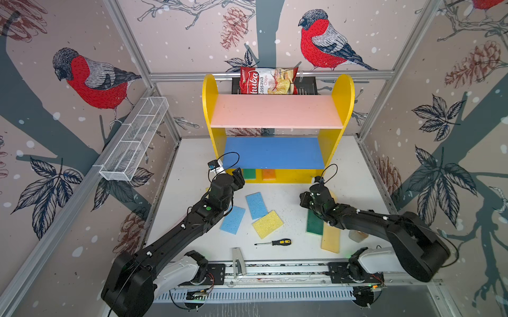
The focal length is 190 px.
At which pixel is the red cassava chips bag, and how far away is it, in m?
(254, 80), 0.883 m
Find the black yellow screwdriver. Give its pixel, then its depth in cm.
(283, 241), 81.0 cm
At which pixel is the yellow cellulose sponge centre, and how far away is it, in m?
(268, 223), 0.870 m
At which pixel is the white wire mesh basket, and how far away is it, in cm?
(124, 161), 72.1 cm
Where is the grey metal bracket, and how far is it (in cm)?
(237, 254), 77.7 cm
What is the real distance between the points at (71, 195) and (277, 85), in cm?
83.6
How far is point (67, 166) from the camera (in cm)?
57.2
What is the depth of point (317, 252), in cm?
80.2
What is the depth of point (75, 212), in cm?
54.8
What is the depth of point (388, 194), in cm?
102.0
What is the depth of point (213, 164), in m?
0.694
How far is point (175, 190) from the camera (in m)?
0.992
